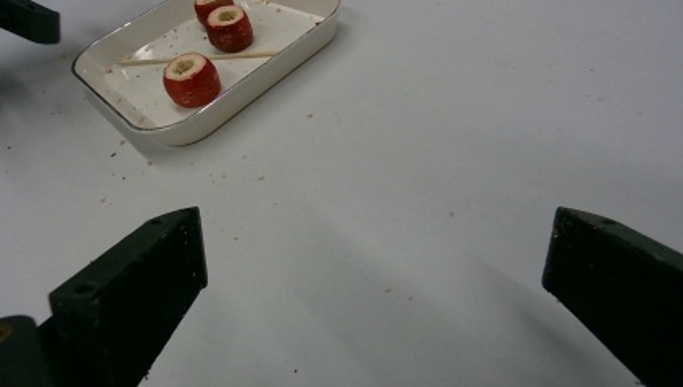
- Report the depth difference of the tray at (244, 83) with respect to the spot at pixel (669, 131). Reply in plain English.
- About 4.6 cm further away.
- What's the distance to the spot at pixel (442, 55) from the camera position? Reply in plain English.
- 19.4 cm, roughly.
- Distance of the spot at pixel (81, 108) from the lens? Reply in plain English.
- 23.7 cm, roughly.
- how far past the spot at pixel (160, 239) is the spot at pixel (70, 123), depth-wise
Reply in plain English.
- I'd say 15.7 cm.
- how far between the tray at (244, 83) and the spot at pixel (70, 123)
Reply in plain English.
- Estimated: 13.6 cm.
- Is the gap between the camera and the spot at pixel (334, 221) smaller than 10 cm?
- No.
